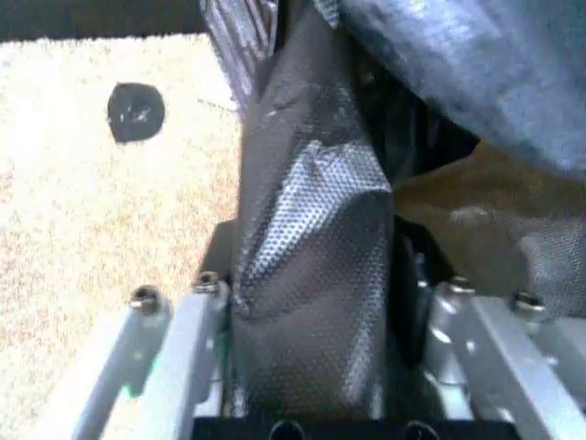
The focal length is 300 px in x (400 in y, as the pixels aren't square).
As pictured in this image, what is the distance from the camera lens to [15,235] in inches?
11.18

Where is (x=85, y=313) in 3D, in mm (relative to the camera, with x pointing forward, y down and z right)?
(281, 65, -196)

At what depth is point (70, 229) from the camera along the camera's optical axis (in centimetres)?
29.4

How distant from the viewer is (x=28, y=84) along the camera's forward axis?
0.316 m

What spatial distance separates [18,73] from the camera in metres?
0.315

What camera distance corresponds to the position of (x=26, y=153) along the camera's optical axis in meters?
0.300

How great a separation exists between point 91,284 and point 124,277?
0.030 meters

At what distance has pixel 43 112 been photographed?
31.5cm

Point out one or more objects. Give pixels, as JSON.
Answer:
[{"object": "garbage bag", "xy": [311, 265]}]

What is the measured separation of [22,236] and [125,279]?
0.101m

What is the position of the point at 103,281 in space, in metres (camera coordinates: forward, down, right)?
(0.290, 0.044, -0.184)

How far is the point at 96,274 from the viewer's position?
0.290 metres

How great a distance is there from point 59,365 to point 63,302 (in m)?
0.042

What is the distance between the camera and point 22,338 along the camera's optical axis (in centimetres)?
26.8

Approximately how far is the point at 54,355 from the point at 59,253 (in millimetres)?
71
